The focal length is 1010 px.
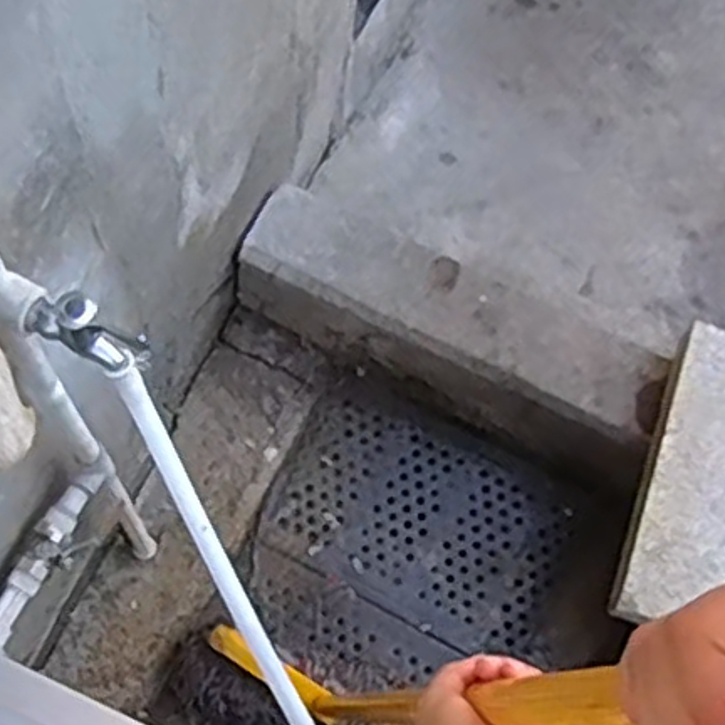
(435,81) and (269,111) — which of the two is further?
(435,81)

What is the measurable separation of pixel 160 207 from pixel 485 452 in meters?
0.653

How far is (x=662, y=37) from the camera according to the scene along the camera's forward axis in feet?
6.073

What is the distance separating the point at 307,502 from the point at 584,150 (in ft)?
2.376

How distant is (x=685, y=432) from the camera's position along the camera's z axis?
4.380 ft

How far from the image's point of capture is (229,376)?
1504mm

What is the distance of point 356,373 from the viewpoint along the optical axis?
153.6 cm

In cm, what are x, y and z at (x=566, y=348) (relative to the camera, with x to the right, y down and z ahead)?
(26.7, -1.2, 141.9)

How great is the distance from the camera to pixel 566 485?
151.5 cm

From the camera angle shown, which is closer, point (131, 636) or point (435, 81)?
point (131, 636)

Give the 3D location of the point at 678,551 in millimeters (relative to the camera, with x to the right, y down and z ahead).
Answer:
(383, 235, 1278)

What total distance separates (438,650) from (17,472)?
2.243 feet

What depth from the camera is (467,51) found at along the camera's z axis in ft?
5.891

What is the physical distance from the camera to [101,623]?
133.6 centimetres

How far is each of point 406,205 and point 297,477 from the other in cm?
46.8

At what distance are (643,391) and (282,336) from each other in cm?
50.8

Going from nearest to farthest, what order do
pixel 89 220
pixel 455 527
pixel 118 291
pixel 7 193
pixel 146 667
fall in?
pixel 7 193 < pixel 89 220 < pixel 118 291 < pixel 146 667 < pixel 455 527

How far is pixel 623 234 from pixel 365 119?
441 mm

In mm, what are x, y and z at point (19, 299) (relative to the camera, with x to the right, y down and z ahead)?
(-240, -44, 704)

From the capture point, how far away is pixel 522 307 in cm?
143.1

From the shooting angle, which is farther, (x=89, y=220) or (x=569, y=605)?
(x=569, y=605)

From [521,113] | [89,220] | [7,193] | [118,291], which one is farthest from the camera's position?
[521,113]

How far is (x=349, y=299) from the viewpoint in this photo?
55.63 inches
